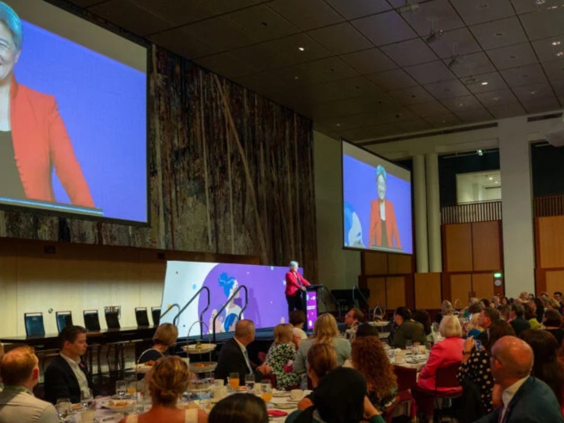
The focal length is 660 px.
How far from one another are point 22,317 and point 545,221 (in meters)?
13.7

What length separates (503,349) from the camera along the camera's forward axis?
9.14ft

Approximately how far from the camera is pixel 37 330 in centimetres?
1003

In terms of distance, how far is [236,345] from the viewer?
5709 mm

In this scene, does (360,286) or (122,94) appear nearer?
(122,94)

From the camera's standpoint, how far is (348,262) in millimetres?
20401

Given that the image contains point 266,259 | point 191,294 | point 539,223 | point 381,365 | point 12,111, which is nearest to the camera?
point 381,365

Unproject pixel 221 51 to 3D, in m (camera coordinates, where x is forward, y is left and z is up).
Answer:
(12.31, 1.12, 2.98)

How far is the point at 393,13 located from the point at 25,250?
7.01 m

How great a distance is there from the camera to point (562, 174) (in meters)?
17.9

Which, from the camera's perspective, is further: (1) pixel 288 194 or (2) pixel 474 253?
(2) pixel 474 253

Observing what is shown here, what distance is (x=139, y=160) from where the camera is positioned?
973 cm

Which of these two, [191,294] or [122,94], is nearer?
[122,94]

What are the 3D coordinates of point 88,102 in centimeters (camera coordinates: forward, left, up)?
(882, 252, 142)

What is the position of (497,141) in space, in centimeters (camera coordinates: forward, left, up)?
(1851, -620, 200)

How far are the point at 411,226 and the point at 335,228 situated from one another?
2.26 metres

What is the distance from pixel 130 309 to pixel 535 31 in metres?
8.96

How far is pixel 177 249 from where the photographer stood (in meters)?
11.8

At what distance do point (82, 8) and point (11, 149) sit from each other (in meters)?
3.73

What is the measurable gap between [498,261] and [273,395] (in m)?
15.2

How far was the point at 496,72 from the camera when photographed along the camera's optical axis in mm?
13940

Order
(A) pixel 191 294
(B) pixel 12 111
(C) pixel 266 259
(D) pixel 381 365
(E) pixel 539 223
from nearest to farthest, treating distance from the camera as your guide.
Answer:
(D) pixel 381 365, (B) pixel 12 111, (A) pixel 191 294, (C) pixel 266 259, (E) pixel 539 223

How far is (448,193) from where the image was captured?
20027 millimetres
